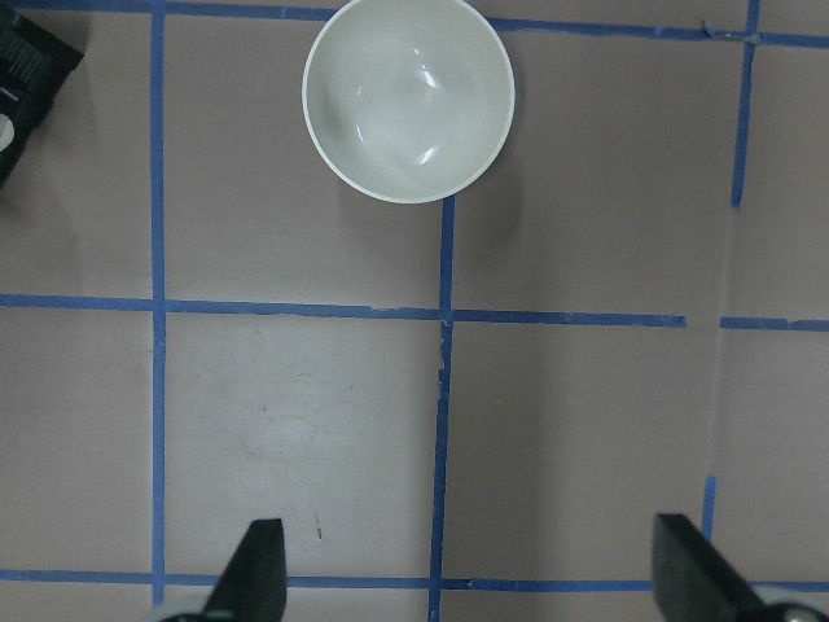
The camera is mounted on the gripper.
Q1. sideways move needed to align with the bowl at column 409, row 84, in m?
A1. 0.019 m to the left

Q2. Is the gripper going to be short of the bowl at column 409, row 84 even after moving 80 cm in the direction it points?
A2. no

